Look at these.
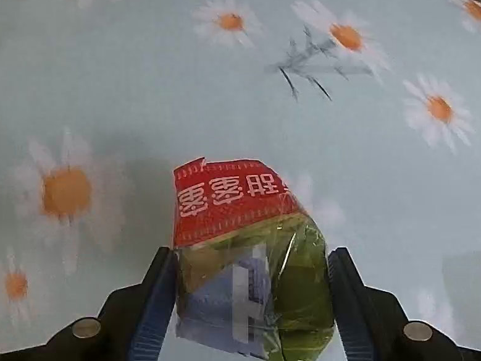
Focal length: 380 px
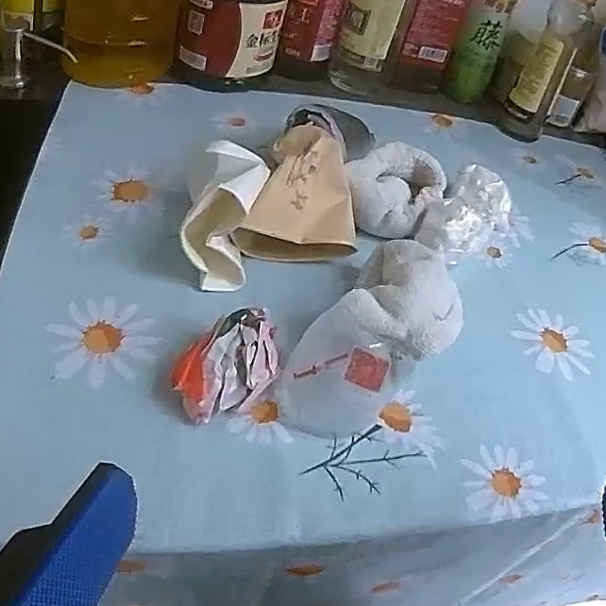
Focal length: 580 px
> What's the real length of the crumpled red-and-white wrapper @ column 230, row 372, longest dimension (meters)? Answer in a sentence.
Lengthwise, the crumpled red-and-white wrapper @ column 230, row 372 comes in at around 0.063 m.
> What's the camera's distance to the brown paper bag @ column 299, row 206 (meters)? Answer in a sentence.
In this image, the depth of the brown paper bag @ column 299, row 206 is roughly 0.365 m.
